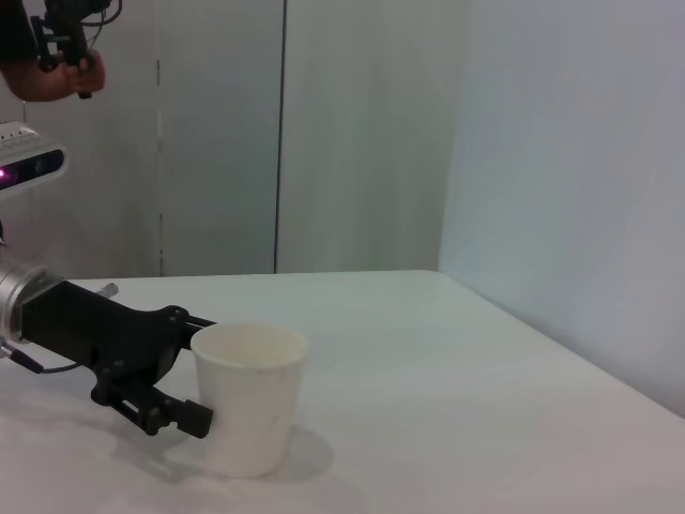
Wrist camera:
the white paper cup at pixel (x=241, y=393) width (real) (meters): 0.059
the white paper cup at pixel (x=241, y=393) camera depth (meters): 0.387
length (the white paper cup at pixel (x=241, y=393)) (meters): 0.098
